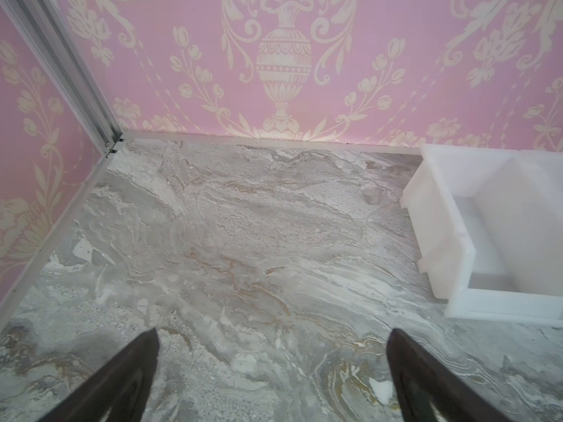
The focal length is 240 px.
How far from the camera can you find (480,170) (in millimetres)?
316

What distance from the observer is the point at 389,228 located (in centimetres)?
32.5

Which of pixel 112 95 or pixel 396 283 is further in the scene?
pixel 112 95

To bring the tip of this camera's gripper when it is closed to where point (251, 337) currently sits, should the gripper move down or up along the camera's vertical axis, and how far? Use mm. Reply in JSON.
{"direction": "down", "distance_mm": 71}

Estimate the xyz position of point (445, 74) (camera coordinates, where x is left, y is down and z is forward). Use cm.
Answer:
(-23.7, -18.5, 35.0)

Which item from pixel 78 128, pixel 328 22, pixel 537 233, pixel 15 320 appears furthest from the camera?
pixel 78 128

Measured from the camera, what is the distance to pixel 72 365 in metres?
0.219

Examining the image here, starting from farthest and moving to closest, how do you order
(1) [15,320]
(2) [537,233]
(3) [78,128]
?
(3) [78,128]
(2) [537,233]
(1) [15,320]

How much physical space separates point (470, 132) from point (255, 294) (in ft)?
1.457

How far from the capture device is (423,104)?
38.6 centimetres

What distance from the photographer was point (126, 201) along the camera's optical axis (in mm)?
329

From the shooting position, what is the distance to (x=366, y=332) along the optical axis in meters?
0.251

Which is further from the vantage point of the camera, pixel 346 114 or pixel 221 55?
pixel 346 114

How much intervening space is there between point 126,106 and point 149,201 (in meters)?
0.199

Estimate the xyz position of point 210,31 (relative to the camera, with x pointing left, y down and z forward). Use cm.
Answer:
(9.8, -23.1, 31.9)

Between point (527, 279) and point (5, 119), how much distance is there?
643mm

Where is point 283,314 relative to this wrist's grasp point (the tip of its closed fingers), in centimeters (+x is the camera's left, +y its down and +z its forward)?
(-0.6, 5.5, 16.2)

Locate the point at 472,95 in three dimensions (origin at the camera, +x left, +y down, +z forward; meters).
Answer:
(-0.292, -0.165, 0.372)

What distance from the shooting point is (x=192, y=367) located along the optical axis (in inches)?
8.84

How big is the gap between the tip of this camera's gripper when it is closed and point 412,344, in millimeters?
51

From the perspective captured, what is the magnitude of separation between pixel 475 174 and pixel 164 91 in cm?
47.8

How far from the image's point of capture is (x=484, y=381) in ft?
0.766

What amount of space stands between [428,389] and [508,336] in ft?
0.905

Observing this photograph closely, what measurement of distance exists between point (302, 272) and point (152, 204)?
8.84 inches

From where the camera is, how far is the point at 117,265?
276mm

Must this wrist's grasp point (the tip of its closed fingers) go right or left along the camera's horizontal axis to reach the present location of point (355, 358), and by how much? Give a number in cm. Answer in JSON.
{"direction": "right", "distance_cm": 7.7}
